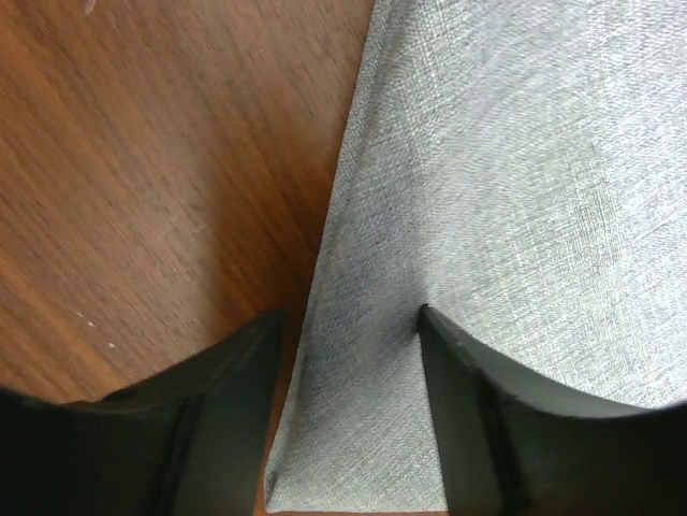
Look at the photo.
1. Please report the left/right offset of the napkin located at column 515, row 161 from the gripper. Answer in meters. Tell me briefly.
It comes to 0.055 m to the right.
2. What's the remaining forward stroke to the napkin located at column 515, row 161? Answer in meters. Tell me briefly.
The napkin located at column 515, row 161: 0.032 m.
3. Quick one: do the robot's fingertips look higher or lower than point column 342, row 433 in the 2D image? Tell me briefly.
The robot's fingertips are higher in the 2D image.
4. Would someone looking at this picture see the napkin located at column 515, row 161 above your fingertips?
Yes.
